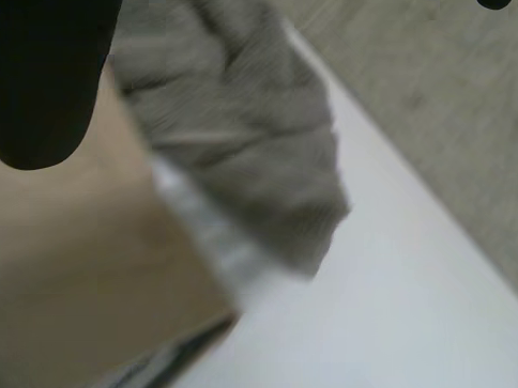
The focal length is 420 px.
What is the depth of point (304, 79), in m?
0.342
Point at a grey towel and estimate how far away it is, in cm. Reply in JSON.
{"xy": [223, 97], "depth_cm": 31.8}
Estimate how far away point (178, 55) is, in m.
0.320
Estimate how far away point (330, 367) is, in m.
0.284
